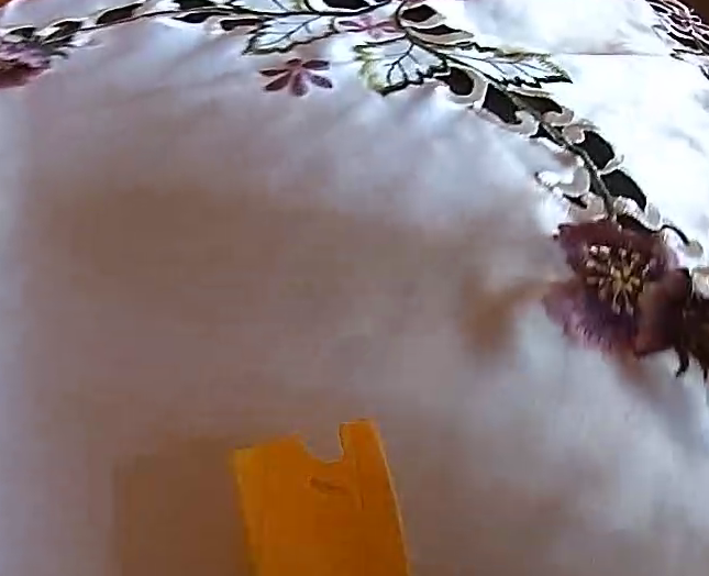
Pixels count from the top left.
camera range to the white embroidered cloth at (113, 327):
168 mm
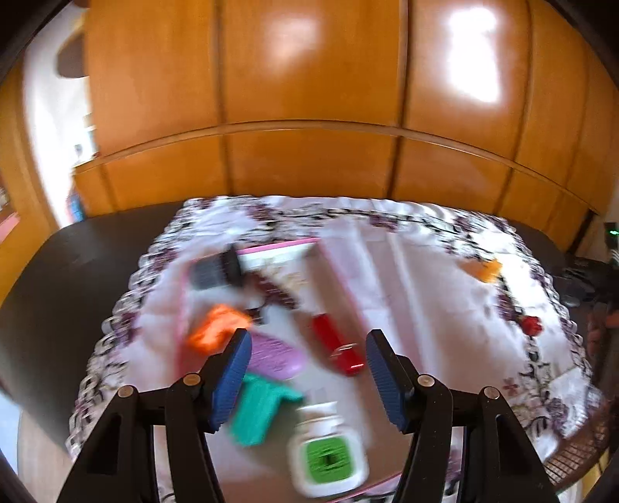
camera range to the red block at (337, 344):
219 mm
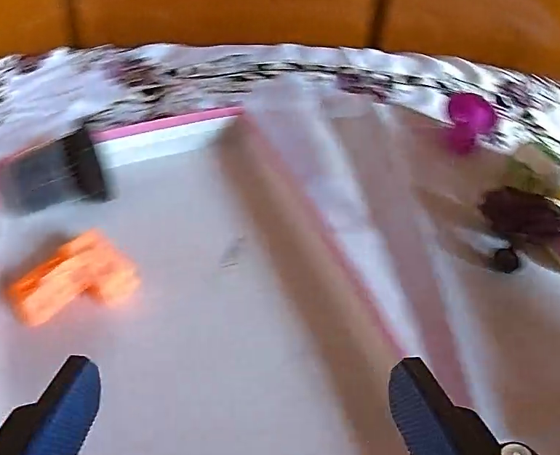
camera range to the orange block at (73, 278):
219 mm
